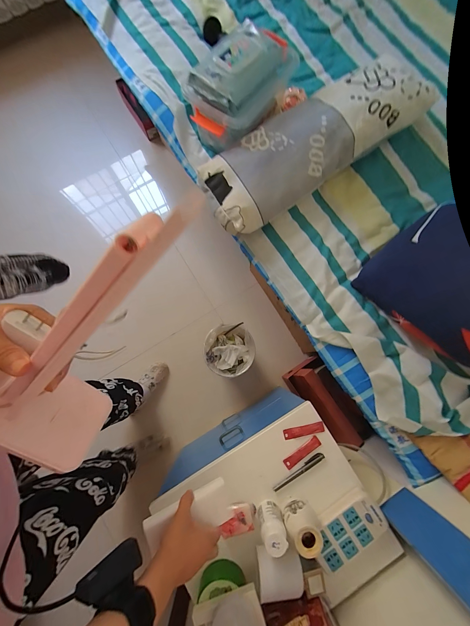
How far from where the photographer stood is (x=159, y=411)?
3.707 ft

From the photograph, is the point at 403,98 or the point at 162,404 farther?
the point at 162,404

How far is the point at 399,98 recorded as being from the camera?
0.610 m

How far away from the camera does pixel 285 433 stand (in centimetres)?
59.6

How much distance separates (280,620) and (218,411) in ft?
2.269

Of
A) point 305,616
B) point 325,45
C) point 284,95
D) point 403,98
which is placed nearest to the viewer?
point 305,616

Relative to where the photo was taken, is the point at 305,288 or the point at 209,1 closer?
the point at 305,288

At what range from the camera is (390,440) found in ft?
1.923

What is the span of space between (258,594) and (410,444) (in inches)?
17.21

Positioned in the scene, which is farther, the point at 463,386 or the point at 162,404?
the point at 162,404

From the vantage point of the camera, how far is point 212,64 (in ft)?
1.877

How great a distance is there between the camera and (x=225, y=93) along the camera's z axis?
572 millimetres

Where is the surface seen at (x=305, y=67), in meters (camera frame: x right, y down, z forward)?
(0.210, -0.726, 0.742)

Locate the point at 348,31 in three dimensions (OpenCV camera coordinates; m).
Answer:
(0.358, -0.885, 0.787)

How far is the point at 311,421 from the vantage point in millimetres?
597

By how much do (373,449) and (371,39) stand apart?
1290 millimetres

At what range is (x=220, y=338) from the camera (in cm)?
95.4

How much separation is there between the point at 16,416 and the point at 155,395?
788 millimetres

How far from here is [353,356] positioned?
608mm

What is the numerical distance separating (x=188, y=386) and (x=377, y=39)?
1419mm

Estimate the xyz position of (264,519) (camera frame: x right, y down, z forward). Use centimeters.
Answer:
(6.0, 41.7, 50.7)

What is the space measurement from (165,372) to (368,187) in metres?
0.934

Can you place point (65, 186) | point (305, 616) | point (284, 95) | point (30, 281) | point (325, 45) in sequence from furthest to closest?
1. point (65, 186)
2. point (325, 45)
3. point (284, 95)
4. point (305, 616)
5. point (30, 281)
